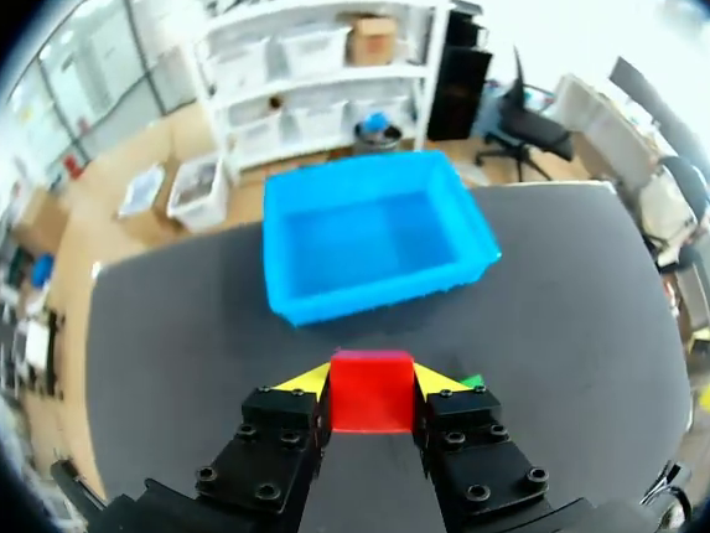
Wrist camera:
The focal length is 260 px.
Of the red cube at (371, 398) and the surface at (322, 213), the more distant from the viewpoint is the surface at (322, 213).
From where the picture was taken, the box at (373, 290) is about 22.8 cm away.
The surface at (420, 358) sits 26.1 cm from the camera.
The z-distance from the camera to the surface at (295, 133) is 127.5 cm.
